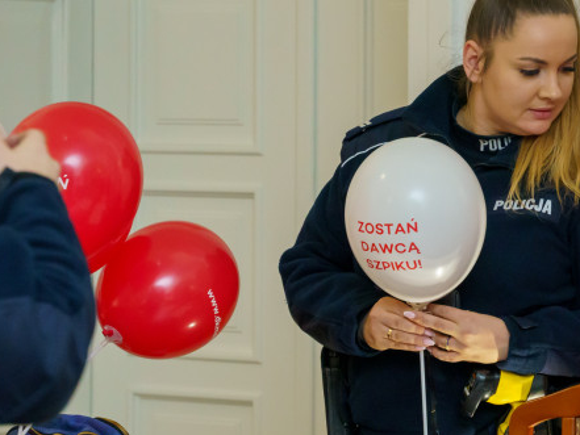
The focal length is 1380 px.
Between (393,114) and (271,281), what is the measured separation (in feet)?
3.72

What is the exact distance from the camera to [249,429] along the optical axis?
153 inches

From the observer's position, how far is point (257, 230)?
386 cm

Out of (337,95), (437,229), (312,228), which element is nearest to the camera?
(437,229)

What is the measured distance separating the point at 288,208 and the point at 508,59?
135 cm

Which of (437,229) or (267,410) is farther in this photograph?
(267,410)

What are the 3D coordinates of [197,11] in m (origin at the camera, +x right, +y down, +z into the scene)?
(-0.26, -0.59, 3.94)

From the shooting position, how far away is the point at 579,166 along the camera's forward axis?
2563mm

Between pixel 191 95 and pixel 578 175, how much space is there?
1.64 meters

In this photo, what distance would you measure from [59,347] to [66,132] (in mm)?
1237

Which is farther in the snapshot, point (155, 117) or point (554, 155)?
point (155, 117)

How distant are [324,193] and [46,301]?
5.12 feet

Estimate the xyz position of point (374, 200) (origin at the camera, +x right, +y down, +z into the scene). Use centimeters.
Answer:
(15, -3, 238)

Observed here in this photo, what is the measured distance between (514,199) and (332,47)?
1.28 m

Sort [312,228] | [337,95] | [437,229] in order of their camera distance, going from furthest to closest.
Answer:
[337,95] → [312,228] → [437,229]

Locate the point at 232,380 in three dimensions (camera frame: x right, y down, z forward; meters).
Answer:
(-0.16, 0.46, 3.90)

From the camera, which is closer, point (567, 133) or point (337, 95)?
point (567, 133)

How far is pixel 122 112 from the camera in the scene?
404 centimetres

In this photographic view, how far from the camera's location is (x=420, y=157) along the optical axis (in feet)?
7.77

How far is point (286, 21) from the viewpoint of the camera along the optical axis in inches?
149

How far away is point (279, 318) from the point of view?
3.81 m

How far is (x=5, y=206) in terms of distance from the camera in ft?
4.31

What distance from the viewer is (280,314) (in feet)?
12.5
